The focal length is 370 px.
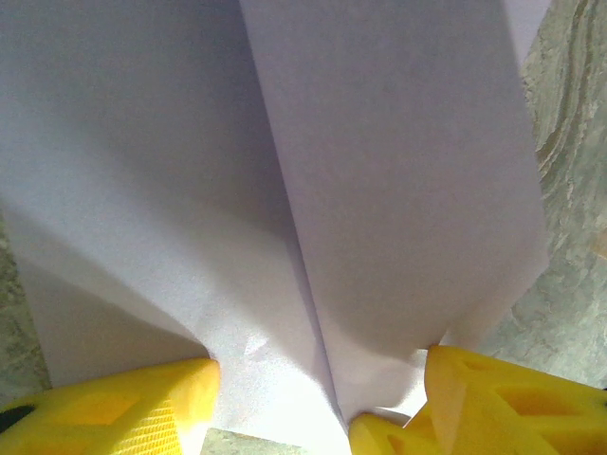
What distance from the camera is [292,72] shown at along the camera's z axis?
0.205 ft

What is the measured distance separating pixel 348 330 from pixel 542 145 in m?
0.083

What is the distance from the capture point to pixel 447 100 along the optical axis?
79 millimetres

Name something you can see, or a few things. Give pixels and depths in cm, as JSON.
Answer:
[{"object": "paper", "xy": [379, 171], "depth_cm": 8.0}]

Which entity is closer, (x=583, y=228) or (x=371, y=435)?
(x=371, y=435)

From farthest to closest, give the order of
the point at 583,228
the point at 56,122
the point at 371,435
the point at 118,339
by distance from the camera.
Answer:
the point at 583,228
the point at 371,435
the point at 118,339
the point at 56,122

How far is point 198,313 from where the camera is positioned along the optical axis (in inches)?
3.15

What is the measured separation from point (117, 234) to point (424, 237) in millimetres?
68

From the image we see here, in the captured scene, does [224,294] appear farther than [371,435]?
No

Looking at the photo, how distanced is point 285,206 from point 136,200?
28 millimetres

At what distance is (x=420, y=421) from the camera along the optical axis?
126mm

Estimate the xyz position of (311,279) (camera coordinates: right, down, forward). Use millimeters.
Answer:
(1, 12, 90)

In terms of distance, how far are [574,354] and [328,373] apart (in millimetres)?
283

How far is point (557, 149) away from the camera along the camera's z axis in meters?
0.121

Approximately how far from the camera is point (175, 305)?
7.6 centimetres

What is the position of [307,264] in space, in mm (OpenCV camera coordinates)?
(0, 9, 87)

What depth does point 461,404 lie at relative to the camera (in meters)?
0.071

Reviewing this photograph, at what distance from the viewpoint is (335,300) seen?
96 mm
